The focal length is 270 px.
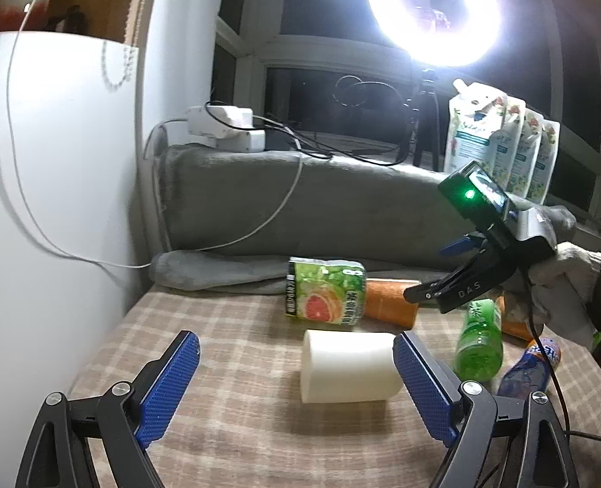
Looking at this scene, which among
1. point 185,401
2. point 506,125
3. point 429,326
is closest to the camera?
point 185,401

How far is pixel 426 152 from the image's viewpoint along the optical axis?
44.8 centimetres

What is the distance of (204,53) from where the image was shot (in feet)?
1.643

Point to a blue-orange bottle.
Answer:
(532, 366)

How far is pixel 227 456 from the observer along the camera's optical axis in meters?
0.170

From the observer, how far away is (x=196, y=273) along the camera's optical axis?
1.241 feet

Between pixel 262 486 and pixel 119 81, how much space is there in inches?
20.37

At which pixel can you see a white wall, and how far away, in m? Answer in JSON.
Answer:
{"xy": [77, 166], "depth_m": 0.240}

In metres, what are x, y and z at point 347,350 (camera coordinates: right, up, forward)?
(0.042, -0.094, 0.222)

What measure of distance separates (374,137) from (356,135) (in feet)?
0.264

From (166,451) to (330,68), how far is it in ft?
3.996

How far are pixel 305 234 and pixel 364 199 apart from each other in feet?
0.345

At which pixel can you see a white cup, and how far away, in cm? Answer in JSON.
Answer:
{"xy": [349, 367], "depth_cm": 21.2}

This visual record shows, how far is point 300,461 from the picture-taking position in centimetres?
17.5

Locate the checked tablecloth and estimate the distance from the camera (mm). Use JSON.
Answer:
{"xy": [232, 440], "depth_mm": 186}

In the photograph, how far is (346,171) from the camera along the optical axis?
0.371m

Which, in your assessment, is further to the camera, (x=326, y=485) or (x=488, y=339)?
(x=488, y=339)

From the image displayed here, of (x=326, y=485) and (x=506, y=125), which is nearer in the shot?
(x=326, y=485)

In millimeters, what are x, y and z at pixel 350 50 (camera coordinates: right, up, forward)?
(206, 802, 882)

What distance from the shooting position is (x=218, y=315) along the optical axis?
1.132 ft

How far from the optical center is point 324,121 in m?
1.084
